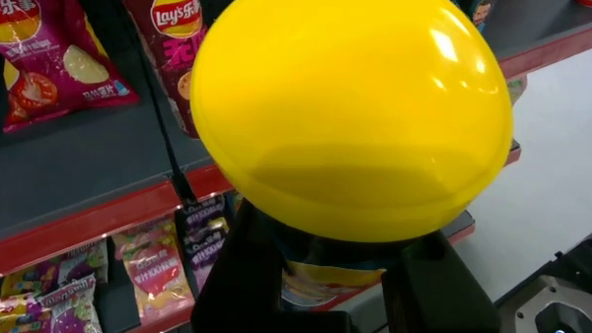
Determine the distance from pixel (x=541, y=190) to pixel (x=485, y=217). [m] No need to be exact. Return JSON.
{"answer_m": 0.33}

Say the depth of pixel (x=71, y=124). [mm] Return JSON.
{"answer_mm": 439}

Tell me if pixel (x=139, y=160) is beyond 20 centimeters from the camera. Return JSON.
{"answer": true}

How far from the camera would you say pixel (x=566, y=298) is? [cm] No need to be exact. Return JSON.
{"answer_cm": 37}

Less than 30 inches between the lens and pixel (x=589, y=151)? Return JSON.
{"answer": false}

